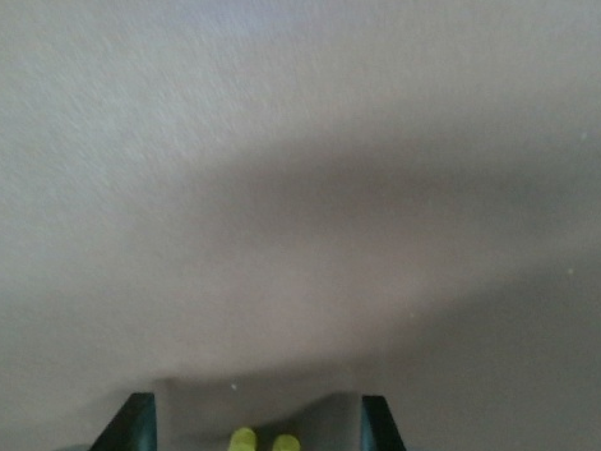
Q1. Say the depth of the spot at pixel <343, 368>. (in inches) Format: JSON
A1. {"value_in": 6}

Q2. In three-dimensional space, how far apart are the spot at pixel <218, 155> and the spot at pixel <583, 367>? (in inches) Format: JSON
A2. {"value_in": 5}

Q3. Looking at this photo, what's the depth of the spot at pixel <55, 381>? (in inches) Format: JSON
A3. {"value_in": 6}

